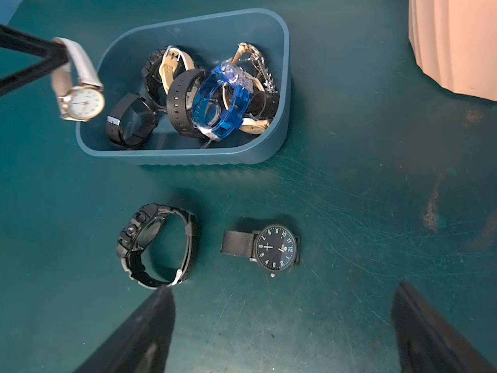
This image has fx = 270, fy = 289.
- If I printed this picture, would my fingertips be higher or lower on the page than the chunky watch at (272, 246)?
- The fingertips are lower in the picture.
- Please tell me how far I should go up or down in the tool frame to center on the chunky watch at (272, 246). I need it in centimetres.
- It's 9.9 cm down.
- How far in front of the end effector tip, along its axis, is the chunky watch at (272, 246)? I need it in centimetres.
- 12.9 cm along the approach axis.
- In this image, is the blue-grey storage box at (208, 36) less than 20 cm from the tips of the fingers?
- No.
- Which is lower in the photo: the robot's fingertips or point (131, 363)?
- In the photo, point (131, 363) appears lower than the robot's fingertips.
